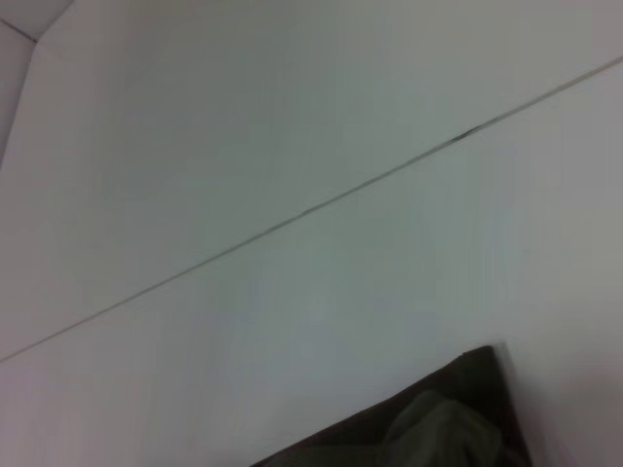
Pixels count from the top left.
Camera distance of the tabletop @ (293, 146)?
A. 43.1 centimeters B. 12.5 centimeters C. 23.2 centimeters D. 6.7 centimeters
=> A.
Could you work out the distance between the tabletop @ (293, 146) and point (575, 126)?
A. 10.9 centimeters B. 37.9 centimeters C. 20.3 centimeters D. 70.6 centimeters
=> C.
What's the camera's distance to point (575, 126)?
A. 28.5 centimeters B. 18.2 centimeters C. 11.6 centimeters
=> A.
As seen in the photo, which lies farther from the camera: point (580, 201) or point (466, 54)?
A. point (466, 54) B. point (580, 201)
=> A.
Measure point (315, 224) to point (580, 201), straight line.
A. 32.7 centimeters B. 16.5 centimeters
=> B.
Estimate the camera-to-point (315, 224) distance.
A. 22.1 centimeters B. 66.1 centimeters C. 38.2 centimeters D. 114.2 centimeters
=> C.
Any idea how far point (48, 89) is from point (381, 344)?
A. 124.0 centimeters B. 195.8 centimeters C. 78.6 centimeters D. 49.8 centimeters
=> C.
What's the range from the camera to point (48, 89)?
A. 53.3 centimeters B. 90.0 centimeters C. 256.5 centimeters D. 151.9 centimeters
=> B.
